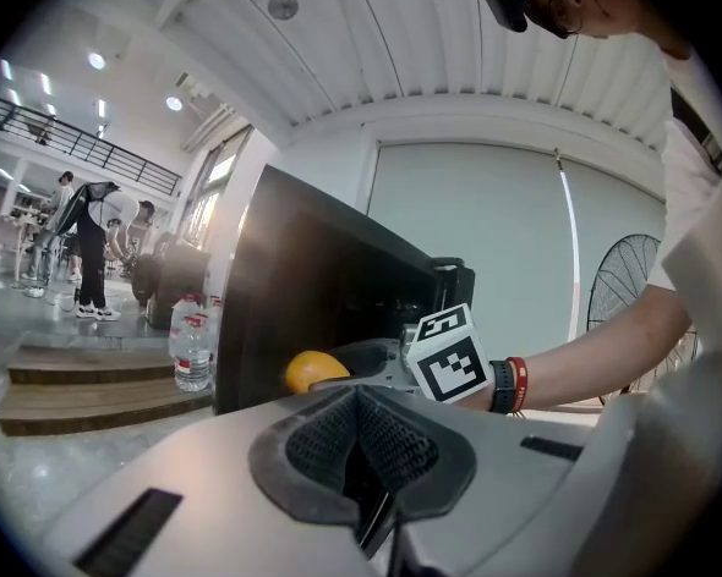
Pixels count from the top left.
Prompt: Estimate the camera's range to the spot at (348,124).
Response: The depth is 165.5 cm.

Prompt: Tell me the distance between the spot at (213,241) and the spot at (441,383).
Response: approx 334.6 cm

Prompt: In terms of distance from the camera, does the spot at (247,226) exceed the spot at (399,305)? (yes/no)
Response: no

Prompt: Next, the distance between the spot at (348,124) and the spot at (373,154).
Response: That's roughly 49.9 cm.

